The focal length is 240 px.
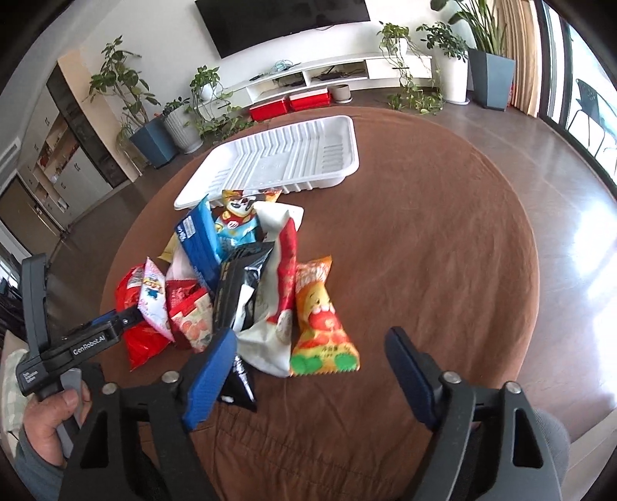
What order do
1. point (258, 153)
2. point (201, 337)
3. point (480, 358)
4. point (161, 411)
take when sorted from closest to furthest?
point (161, 411)
point (480, 358)
point (201, 337)
point (258, 153)

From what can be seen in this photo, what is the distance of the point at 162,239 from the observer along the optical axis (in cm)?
34.1

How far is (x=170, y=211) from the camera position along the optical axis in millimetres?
387

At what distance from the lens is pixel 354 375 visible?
158mm

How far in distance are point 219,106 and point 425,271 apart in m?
2.178

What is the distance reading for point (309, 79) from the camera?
58.24 inches

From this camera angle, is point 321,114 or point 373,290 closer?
point 373,290

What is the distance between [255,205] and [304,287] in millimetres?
106

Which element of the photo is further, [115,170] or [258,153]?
[115,170]

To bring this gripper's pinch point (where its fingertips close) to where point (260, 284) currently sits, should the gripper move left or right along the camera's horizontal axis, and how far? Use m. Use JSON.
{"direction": "left", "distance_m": 0.042}

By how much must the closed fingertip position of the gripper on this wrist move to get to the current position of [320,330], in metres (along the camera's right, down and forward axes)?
(0.006, 0.003, 0.014)

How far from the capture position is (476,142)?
1.013 meters

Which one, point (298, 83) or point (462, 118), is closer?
point (462, 118)

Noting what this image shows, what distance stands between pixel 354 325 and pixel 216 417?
14.3 centimetres

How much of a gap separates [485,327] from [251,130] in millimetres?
589

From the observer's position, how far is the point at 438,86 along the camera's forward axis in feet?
4.224

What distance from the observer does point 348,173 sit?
0.814 ft

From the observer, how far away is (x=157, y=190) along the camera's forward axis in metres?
1.750

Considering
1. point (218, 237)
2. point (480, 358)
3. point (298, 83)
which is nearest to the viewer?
point (480, 358)

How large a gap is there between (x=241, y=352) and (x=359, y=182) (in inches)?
9.20

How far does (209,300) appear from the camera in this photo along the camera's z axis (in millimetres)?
205

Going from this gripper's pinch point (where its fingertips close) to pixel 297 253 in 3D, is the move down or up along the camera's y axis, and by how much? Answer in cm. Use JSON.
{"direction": "up", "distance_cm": 5.0}

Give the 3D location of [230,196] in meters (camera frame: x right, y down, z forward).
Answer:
(-0.096, -0.086, 0.268)

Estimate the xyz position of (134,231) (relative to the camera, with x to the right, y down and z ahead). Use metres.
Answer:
(-0.373, -0.077, 0.402)

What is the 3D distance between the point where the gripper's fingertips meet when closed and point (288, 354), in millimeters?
42

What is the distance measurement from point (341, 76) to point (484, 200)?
6.438ft

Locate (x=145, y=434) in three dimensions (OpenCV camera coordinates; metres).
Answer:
(-0.175, 0.180, 0.159)
